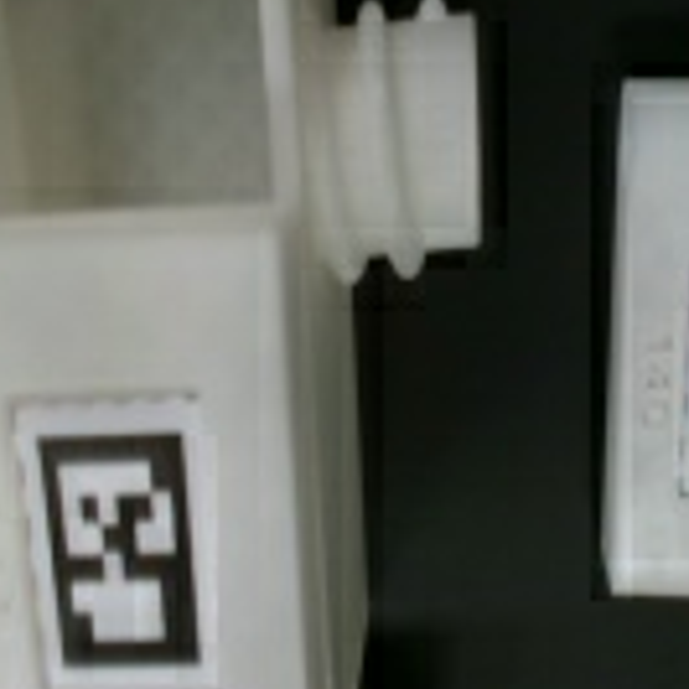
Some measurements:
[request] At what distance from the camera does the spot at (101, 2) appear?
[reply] The spot at (101, 2) sits about 16.1 cm away.
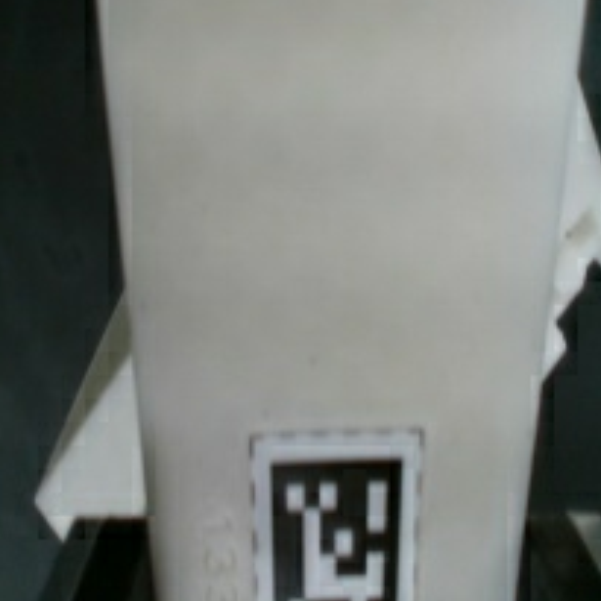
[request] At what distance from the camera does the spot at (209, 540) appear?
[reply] The spot at (209, 540) sits about 6.4 cm away.
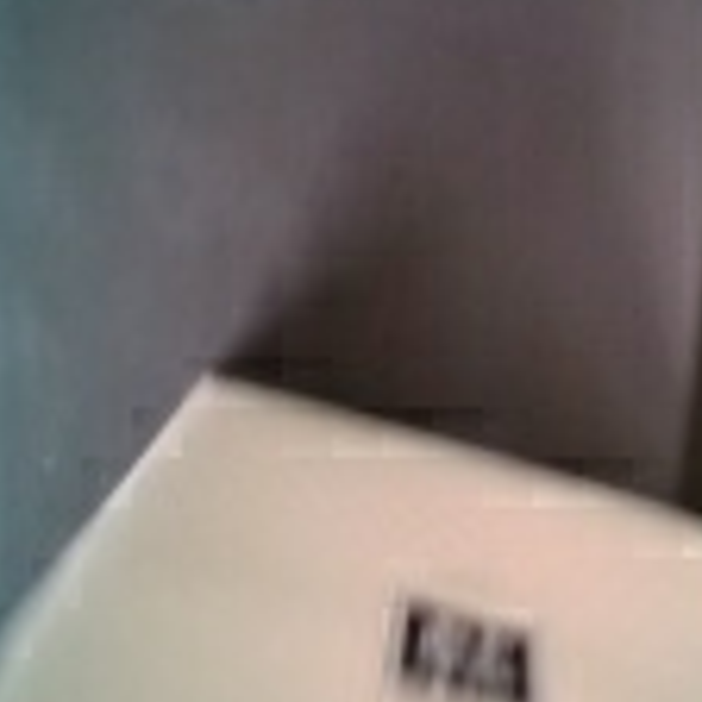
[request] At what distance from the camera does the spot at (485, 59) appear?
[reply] The spot at (485, 59) sits about 20.4 cm away.
